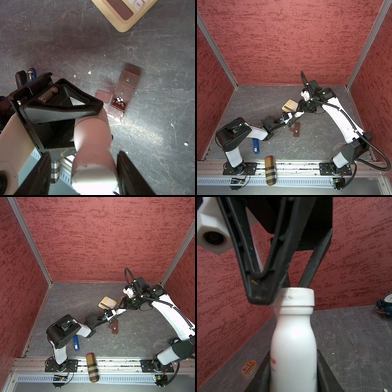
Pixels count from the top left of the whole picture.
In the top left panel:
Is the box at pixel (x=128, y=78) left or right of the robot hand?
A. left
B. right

B

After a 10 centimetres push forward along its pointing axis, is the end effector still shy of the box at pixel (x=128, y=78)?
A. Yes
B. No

A

